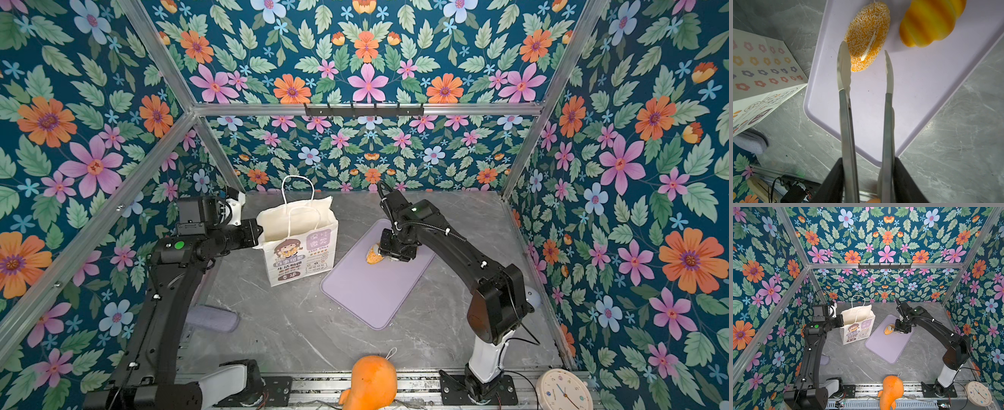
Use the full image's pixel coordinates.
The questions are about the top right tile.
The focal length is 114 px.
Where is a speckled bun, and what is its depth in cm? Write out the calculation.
Location: (866, 40)
Edge pixels: (847, 29), (884, 43)
Span in the image = √((884 - 847)² + (43 - 29)²) = 40 px
Actual span ≈ 6.2 cm
Depth = focal length · actual span / span in the image = 114 · 6.2 / 40 = 17.7 cm
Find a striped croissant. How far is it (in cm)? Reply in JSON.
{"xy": [930, 23], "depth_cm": 14.6}
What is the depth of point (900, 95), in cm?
22.9
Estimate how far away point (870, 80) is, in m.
0.24
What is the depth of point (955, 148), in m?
0.23
